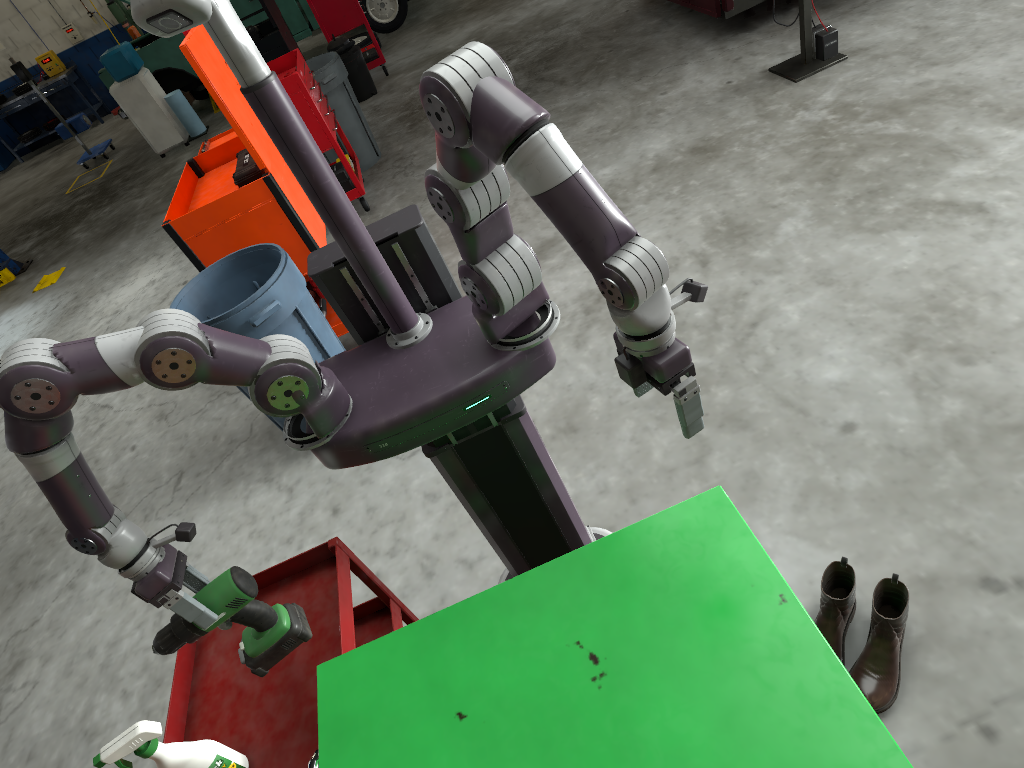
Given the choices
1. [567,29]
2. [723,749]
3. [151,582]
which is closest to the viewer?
[723,749]

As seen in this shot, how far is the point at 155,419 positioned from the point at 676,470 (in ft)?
9.88

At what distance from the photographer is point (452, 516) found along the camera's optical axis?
96.28 inches

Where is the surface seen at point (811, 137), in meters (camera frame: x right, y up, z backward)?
(1.583, 1.303, -3.387)

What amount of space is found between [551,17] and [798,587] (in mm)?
6353

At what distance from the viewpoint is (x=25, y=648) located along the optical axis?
108.32 inches

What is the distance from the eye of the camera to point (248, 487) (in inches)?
117.51

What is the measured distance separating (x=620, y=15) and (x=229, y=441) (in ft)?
16.54

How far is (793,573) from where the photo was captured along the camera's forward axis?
186.1cm

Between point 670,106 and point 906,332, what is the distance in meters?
2.53

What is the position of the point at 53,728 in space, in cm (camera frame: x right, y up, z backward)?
(-171.7, -129.0, -240.0)

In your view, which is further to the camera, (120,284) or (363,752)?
(120,284)

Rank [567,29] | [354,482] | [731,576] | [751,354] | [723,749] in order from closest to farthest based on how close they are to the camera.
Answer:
[723,749] < [731,576] < [751,354] < [354,482] < [567,29]

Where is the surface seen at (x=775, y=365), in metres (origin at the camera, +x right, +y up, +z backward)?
(0.993, 0.070, -2.414)

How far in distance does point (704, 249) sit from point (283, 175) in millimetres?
2023

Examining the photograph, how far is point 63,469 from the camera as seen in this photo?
896 mm

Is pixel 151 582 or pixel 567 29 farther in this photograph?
pixel 567 29

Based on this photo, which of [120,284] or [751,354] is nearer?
[751,354]

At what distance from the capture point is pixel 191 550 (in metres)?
2.82

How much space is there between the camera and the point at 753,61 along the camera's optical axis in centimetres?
424.0

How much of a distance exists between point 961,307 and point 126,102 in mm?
8666

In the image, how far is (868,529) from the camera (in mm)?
1875

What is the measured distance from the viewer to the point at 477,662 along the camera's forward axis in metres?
0.93
